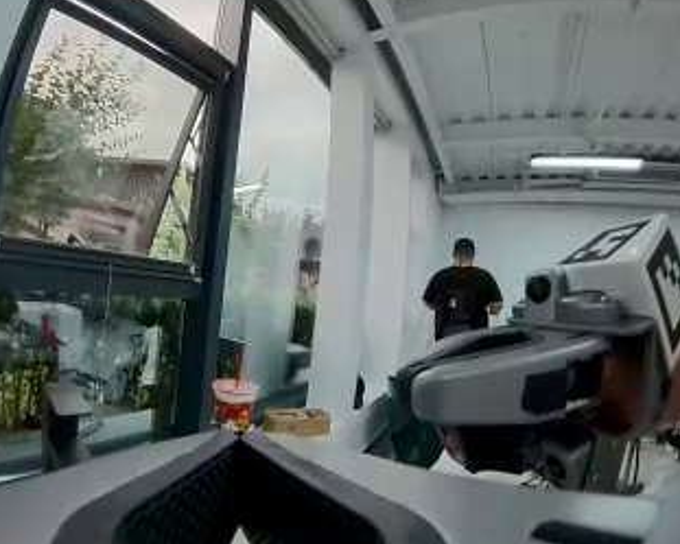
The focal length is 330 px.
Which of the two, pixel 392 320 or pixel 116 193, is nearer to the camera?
pixel 116 193

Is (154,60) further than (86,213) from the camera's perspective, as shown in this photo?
Yes

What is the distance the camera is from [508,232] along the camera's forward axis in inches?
162.53

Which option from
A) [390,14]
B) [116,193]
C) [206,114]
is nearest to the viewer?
[116,193]

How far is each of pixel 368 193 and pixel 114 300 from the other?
1.426 m

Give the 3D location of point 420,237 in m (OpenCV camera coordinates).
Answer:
(0.835, -0.356, 3.498)

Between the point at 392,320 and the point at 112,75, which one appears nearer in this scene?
the point at 112,75

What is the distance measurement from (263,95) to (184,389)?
4.743 ft

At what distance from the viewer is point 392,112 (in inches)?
104.51

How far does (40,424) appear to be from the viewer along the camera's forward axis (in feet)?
2.126

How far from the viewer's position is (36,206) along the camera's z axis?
58.6 cm

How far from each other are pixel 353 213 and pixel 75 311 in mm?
1391

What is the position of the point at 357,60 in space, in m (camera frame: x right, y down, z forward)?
(0.167, -1.286, 1.874)

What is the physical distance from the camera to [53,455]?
0.827 ft

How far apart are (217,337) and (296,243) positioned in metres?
0.968

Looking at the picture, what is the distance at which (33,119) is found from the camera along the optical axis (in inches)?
21.91

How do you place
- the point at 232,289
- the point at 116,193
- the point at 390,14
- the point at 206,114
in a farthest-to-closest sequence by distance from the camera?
1. the point at 390,14
2. the point at 232,289
3. the point at 206,114
4. the point at 116,193

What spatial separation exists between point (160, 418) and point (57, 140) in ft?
3.439

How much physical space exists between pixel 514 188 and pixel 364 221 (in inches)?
127.85

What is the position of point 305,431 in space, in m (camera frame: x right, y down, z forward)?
(-0.131, 0.730, 1.425)

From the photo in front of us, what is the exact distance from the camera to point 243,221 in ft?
4.866

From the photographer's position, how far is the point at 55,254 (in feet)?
1.918

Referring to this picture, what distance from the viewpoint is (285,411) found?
57.59 inches
